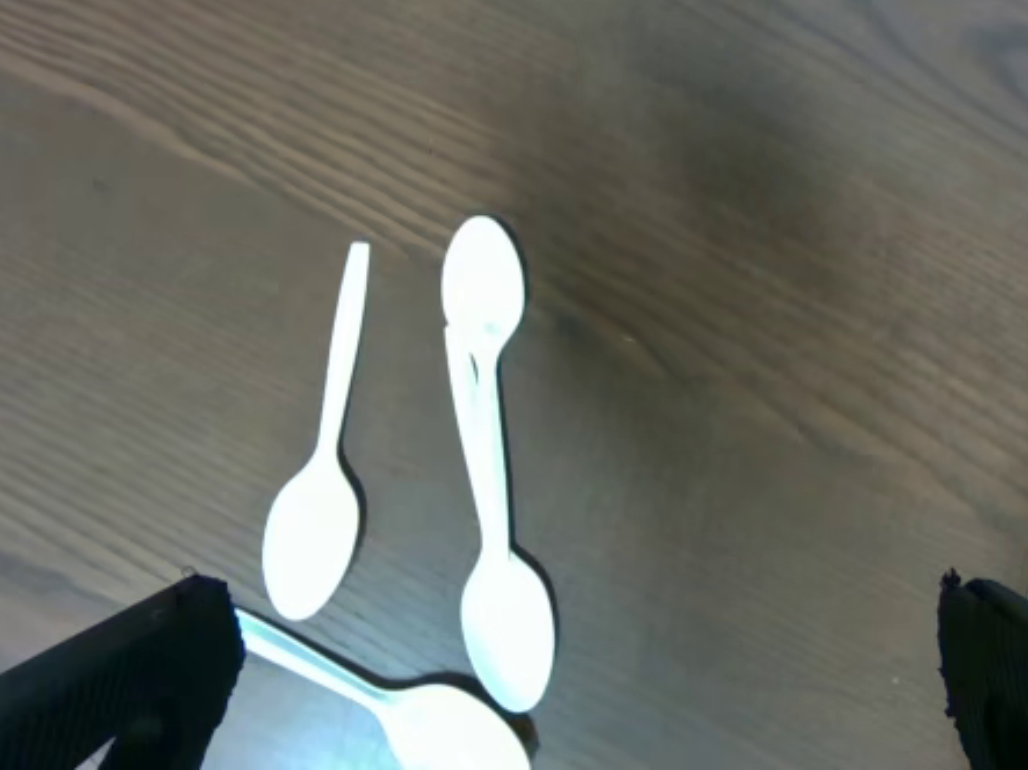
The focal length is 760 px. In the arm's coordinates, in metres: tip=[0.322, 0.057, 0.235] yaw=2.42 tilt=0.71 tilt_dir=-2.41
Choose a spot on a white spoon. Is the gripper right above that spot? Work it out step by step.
White spoon: at (507, 597)
Going straight down, the gripper lands at: (520, 567)
Error right in the image: about -0.005 m
Error up in the image: about -0.012 m
Image right, in the arm's axes = (cos(yaw), sin(yaw)) = (cos(2.42), sin(2.42)) = (-0.751, 0.661)
Image up, in the arm's axes = (-sin(yaw), cos(yaw)) = (-0.661, -0.751)
Move = error right * image right + error up * image up = -0.005 * (-0.751, 0.661) + (-0.012) * (-0.661, -0.751) = (0.012, 0.006) m
Goal = tip + move = (0.322, 0.057) + (0.012, 0.006) = (0.334, 0.063) m
Length of the move = sqrt(0.012^2 + 0.006^2) = 0.013 m
Lined up (within 0.02 m)? 0.013 < 0.02, so yes
